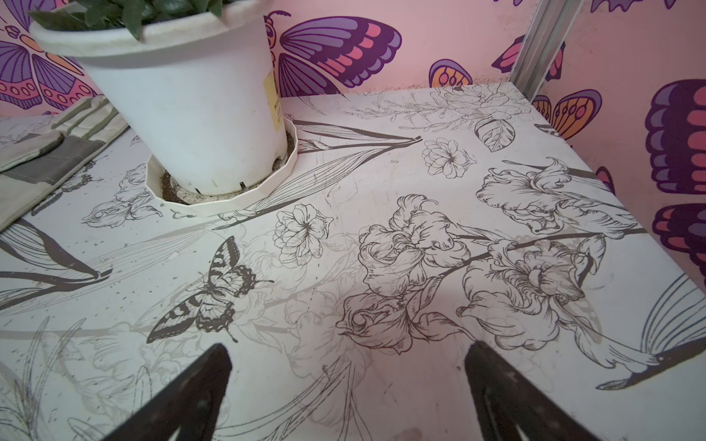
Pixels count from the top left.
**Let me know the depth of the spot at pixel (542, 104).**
377 millimetres

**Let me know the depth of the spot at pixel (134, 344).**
175 millimetres

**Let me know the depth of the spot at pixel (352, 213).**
238 millimetres

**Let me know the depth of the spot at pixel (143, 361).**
169 millimetres

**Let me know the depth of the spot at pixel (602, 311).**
174 millimetres

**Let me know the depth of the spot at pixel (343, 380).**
157 millimetres

